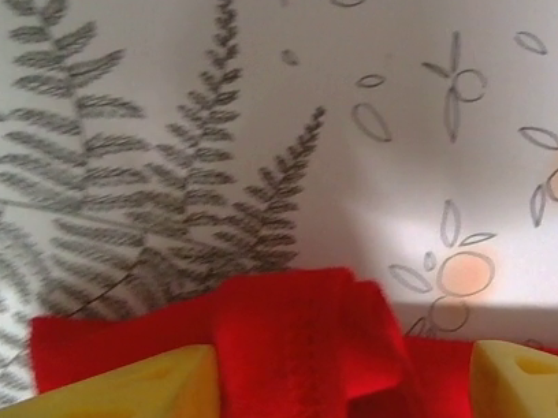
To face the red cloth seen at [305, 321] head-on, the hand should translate 0.7 cm to the left and 0.6 cm up.
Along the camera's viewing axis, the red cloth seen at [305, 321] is 9.6 cm out.
